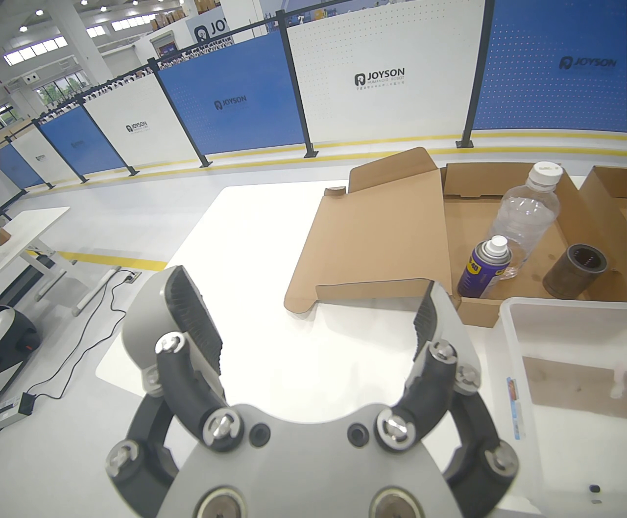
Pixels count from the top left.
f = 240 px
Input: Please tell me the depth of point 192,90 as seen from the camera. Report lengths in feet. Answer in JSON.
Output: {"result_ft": 7.7}
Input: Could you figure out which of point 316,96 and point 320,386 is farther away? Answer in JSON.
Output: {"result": "point 316,96"}
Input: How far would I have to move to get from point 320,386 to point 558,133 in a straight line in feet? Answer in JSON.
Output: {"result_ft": 9.2}
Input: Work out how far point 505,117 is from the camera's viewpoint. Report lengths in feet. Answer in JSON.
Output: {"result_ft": 6.0}
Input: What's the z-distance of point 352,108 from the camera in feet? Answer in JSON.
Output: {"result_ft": 7.0}
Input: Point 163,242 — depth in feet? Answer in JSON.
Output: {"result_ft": 6.8}
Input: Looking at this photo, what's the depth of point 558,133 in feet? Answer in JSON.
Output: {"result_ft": 5.7}
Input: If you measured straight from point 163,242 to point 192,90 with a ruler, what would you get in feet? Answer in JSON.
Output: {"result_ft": 5.4}
